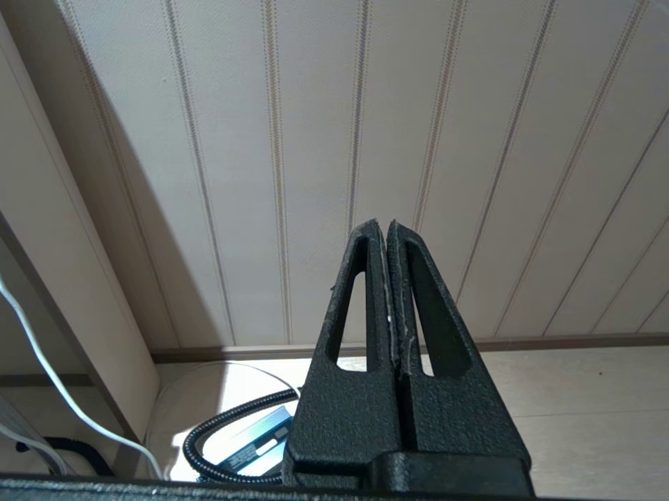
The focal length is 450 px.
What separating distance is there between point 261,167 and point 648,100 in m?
0.56

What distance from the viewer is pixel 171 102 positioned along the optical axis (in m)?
0.64

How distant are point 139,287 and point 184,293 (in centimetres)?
9.0

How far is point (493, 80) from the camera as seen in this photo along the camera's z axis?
0.59 meters

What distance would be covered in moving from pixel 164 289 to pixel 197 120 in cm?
41.0

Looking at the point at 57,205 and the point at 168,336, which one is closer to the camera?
the point at 57,205

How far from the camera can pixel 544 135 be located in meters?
0.64

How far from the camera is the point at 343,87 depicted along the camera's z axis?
61.2 centimetres

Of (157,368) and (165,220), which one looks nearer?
(165,220)

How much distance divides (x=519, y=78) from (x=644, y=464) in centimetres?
67.1

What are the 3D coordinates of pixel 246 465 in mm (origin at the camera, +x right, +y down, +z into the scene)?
(-165, 404, 842)

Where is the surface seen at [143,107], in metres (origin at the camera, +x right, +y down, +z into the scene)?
(-0.274, -0.205, 0.646)

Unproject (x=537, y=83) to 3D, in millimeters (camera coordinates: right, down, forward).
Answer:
(271, -223, 592)

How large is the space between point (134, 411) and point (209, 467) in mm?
183

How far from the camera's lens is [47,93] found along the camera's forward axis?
635 millimetres

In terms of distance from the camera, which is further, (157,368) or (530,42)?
(157,368)

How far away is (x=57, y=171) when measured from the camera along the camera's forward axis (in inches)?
25.34

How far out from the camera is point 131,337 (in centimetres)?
87.5

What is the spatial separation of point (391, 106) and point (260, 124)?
19.0 cm

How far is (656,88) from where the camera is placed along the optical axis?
58.4 cm

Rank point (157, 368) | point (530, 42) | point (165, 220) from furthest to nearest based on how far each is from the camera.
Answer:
point (157, 368) → point (165, 220) → point (530, 42)

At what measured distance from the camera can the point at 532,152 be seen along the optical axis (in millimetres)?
662

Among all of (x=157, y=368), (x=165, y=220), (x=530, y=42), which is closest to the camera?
(x=530, y=42)
